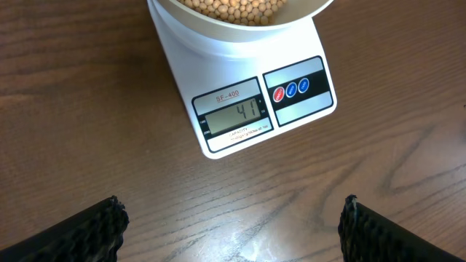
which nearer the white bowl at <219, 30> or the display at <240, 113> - the white bowl
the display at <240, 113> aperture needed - 0.019 m
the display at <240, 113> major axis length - 0.050 m
